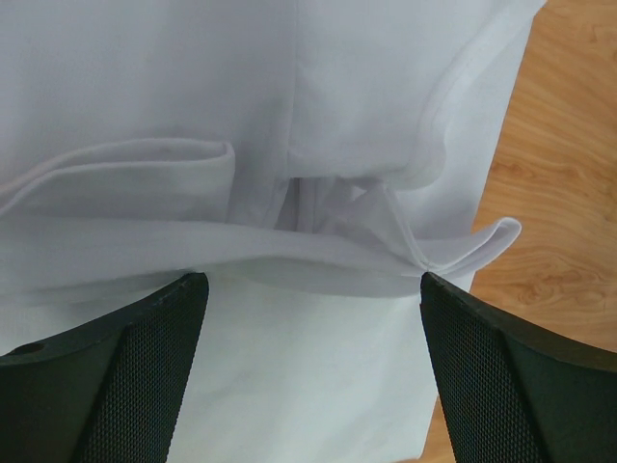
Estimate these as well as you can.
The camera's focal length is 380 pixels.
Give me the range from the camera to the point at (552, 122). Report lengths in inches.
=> 9.4 inches.
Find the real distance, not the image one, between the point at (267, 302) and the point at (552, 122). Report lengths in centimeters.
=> 21.5 centimeters.
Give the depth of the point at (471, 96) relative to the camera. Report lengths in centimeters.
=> 19.5 centimeters.
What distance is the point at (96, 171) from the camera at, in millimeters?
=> 116 millimeters.
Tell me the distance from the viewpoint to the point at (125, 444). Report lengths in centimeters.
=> 8.7 centimeters.
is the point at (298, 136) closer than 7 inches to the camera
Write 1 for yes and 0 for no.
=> 1
